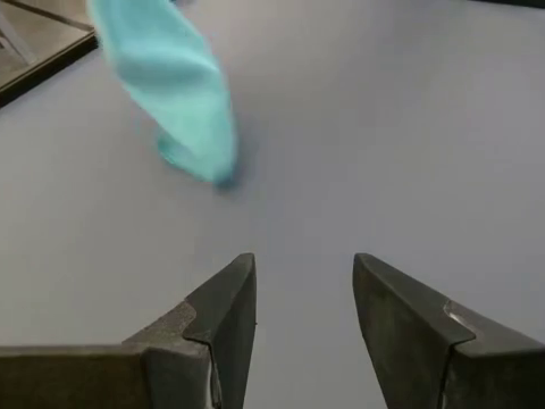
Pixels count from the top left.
<question>Camera-to-point (x=90, y=269) range? Give it in m.</question>
<answer>0.314 meters.</answer>
<question>Point (x=432, y=23) is how far from the camera? Give it in m.</question>
<answer>0.473 meters.</answer>
<question>Judging by depth only, is point (x=22, y=99) nearer to the viewer than point (x=202, y=324)? Yes or no?</question>
<answer>No.</answer>
